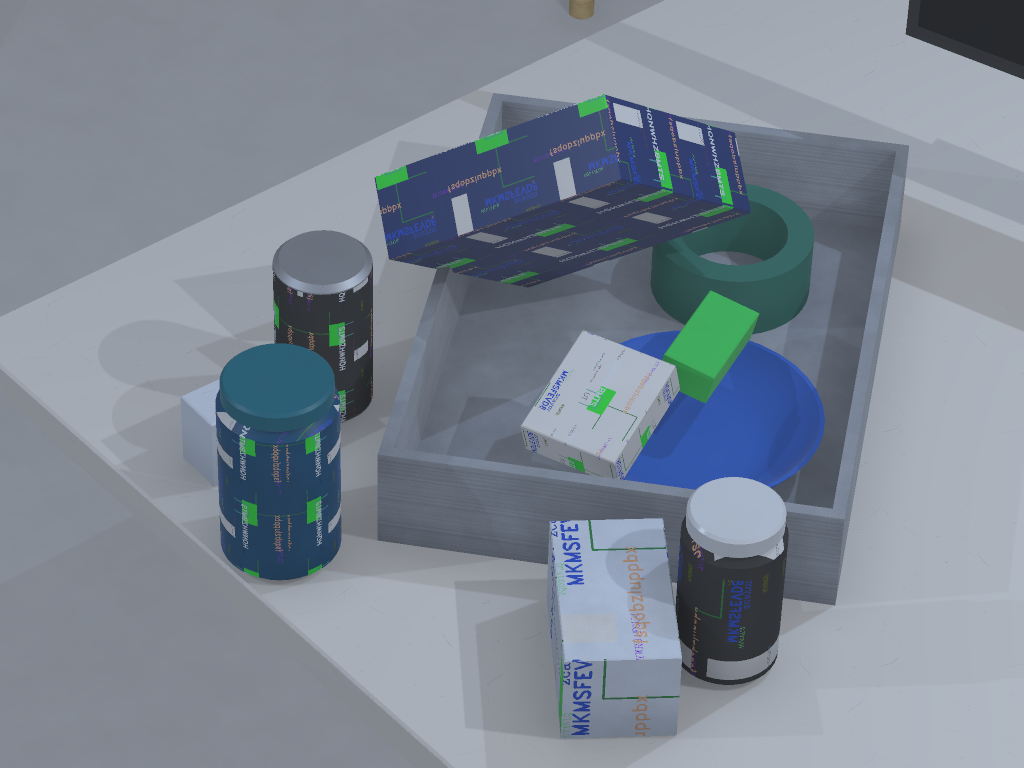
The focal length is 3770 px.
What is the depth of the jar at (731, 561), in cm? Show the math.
Physical size ≈ 13.4 cm
Endpoints: (721, 684), (739, 477)
Apparent size = √((739 - 721)² + (684 - 477)²) = 208 px
Distance from the camera = focal length × physical size / apparent size = 3770 × 13.4 / 208 = 242.9 cm
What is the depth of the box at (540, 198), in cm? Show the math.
Physical size ≈ 25.4 cm
Endpoints: (387, 250), (734, 134)
Apparent size = √((734 - 387)² + (250 - 134)²) = 366 px
Distance from the camera = focal length × physical size / apparent size = 3770 × 25.4 / 366 = 261.6 cm
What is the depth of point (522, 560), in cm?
244.7
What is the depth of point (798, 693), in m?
2.361
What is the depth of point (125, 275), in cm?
266.2
